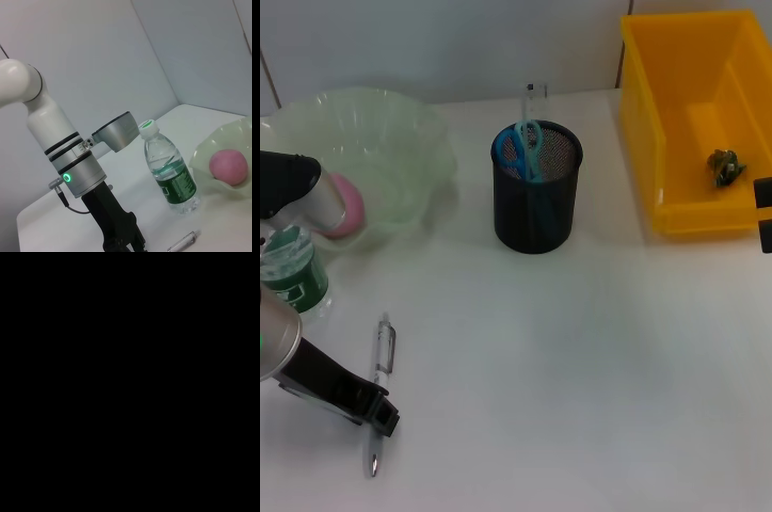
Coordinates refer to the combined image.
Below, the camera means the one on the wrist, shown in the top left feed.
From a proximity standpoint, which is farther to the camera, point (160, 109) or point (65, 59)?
point (160, 109)

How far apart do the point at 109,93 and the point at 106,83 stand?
0.097ft

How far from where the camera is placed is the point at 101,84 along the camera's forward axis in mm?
930

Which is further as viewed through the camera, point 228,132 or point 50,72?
point 50,72

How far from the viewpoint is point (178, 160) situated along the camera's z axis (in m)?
0.531

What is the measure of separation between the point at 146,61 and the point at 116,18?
0.152 m

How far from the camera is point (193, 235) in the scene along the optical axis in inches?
19.43

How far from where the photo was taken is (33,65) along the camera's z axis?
0.856 metres

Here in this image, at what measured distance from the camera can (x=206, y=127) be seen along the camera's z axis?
0.799m

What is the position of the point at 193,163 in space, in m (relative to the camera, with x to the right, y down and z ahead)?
(0.127, 0.071, 0.594)

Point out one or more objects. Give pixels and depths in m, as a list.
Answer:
- pink peach [228,166]: 0.533 m
- bottle [171,176]: 0.525 m

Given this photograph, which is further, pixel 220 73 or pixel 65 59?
pixel 65 59

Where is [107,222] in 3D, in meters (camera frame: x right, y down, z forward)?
(-0.026, 0.136, 0.452)

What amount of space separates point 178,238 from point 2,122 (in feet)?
1.848

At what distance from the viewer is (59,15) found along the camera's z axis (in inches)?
33.61

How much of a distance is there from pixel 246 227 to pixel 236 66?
34.9cm

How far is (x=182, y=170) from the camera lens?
1.742 feet

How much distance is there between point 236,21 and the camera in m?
0.601
